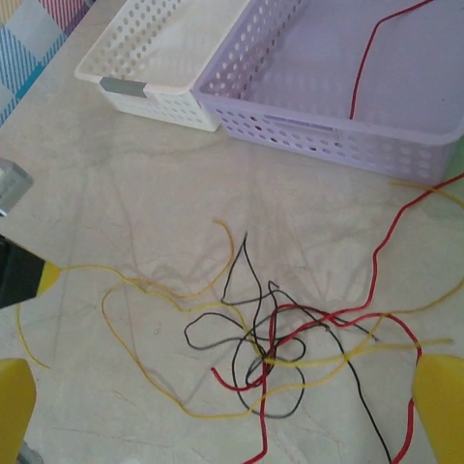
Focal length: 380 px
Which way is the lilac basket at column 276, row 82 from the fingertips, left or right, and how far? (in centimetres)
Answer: Right by 7.1 centimetres.
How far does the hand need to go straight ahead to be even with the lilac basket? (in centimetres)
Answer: 43.2 centimetres.
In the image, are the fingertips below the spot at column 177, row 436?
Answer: No.
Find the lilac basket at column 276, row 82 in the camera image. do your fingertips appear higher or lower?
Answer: Lower.
